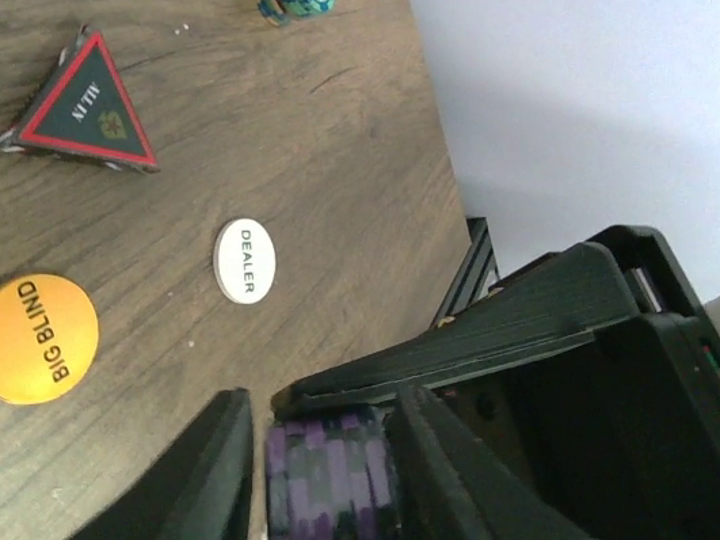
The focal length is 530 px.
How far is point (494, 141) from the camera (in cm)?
61.6
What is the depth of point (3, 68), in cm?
19.7
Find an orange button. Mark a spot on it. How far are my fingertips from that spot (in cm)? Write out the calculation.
Where the fingertips would meet: pixel (323, 419), depth ≈ 9.5 cm
Orange button: pixel (33, 342), depth ≈ 19.3 cm
Ahead = object depth − fingertip depth = 19.3 − 9.5 = 9.8 cm
Right of the fingertips ≈ -10.6 cm
Down from the fingertips ≈ 0.8 cm
Distance = √(ahead² + right² + down²) = √(9.8² + (-10.6)² + 0.8²) = 14.5 cm
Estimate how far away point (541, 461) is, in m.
0.138
